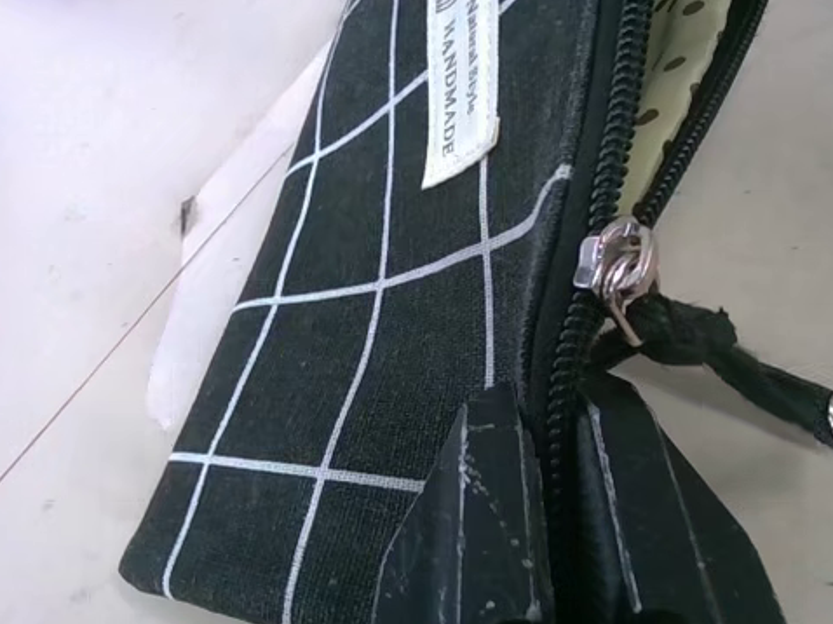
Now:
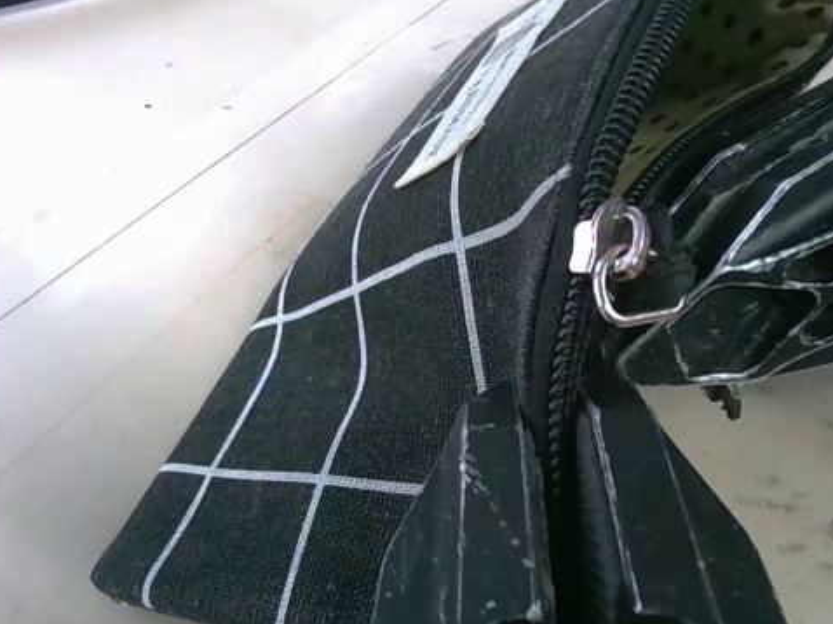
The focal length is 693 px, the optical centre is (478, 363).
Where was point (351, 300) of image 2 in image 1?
moved
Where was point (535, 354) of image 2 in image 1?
on the gripper
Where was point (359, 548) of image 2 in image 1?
on the gripper
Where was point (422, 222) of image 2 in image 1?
moved
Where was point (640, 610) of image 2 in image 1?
on the gripper
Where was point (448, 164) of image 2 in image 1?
moved
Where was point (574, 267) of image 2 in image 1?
moved
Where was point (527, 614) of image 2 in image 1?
on the gripper
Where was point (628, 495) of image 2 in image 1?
on the gripper
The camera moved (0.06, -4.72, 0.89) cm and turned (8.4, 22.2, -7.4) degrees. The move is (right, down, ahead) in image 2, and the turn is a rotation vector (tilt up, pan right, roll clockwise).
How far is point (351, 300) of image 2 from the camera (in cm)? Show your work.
In image 1: it moved, so can't triangulate
Estimated depth ~ 14.4 cm
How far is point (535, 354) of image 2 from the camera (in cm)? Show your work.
In image 1: it moves with the camera, so can't triangulate
Estimated depth ~ 8.0 cm
